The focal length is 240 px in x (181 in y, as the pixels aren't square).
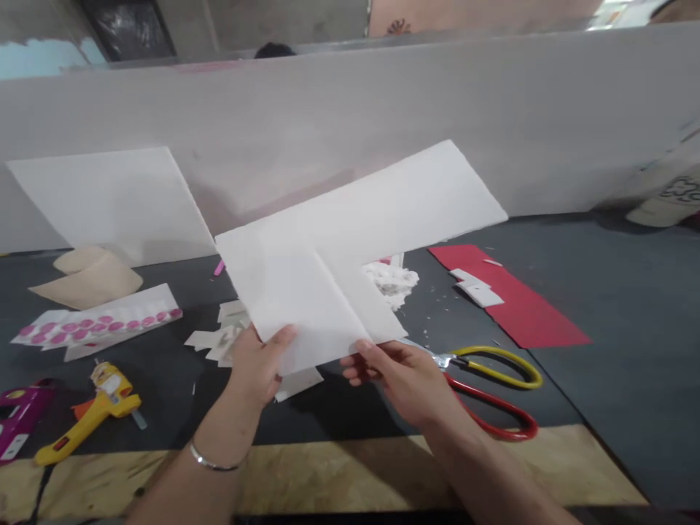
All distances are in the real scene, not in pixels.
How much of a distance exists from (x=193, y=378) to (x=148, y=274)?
0.338 metres

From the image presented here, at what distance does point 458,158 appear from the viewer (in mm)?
323

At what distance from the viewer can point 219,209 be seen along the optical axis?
1.559ft

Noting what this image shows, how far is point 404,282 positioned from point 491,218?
0.189 metres

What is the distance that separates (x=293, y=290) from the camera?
0.268 meters

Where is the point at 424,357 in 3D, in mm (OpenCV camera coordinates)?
(73, 132, 272)

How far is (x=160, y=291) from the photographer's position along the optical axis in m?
0.404

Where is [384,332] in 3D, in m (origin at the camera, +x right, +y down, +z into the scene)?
(0.035, 0.105, 0.280)

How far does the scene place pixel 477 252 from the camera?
59.7 centimetres

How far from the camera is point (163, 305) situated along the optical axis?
369 millimetres

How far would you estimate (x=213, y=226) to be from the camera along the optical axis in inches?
19.19

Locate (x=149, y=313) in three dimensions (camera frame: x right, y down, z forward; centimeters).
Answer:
(-34.8, 11.9, 34.0)

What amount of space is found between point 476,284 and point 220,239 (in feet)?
1.496

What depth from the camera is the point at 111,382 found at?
0.252m

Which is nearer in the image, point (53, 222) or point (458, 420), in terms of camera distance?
point (458, 420)

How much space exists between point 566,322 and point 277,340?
0.467m

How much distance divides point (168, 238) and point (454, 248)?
643 millimetres

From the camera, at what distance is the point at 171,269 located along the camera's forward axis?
46.6 cm

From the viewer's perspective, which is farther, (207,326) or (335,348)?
(207,326)

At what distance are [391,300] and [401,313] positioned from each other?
0.032 m
